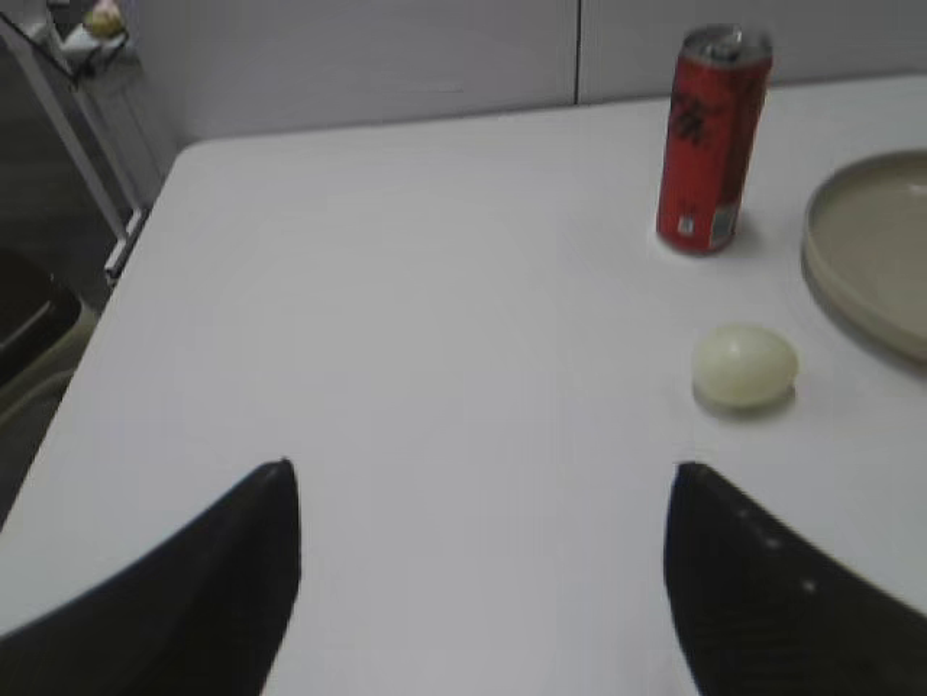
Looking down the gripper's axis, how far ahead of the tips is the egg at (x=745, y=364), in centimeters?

26.7 cm.

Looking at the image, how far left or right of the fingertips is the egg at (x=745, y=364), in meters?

Right by 0.151 m.

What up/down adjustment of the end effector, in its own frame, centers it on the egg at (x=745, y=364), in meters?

Down by 0.086 m.

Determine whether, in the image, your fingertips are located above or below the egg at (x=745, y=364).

Below.

